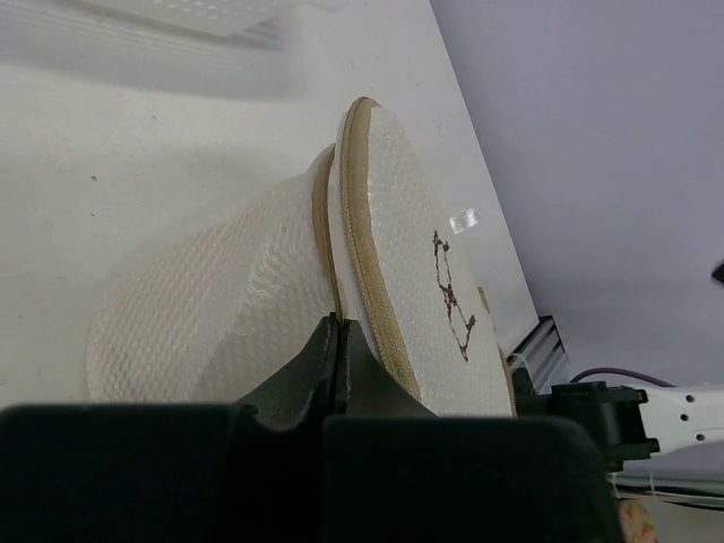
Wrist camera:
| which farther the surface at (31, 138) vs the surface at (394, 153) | surface at (31, 138) |
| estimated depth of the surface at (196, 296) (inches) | 7.7 |
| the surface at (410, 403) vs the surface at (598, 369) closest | surface at (410, 403) |
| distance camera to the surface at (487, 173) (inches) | 28.1 |
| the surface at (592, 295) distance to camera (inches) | 28.4 |
